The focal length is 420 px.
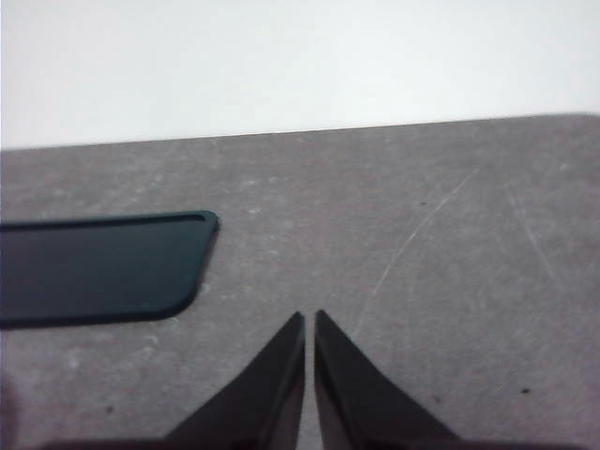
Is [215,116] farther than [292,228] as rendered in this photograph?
Yes

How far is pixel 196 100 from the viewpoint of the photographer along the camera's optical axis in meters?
0.687

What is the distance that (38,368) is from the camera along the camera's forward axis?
0.290 meters

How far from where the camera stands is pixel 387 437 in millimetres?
66

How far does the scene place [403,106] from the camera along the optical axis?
0.691 metres

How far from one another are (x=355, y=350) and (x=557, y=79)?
737 mm

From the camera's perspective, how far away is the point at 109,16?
62.4 cm

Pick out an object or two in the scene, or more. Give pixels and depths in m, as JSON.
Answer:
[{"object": "black tray", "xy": [95, 267], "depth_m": 0.389}]

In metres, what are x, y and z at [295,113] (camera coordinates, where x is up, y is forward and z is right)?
(0.181, 0.697, -0.019)

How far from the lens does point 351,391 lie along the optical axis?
0.080 m

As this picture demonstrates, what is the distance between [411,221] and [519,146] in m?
0.272

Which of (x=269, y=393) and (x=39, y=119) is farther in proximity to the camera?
(x=39, y=119)

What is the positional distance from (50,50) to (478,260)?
677 millimetres

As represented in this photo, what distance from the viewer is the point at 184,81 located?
26.43 inches

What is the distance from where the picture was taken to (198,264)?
0.376 m

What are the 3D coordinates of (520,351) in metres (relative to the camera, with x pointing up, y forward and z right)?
(-0.083, 0.278, 0.139)

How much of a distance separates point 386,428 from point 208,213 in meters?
0.409

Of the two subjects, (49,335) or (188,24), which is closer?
(49,335)
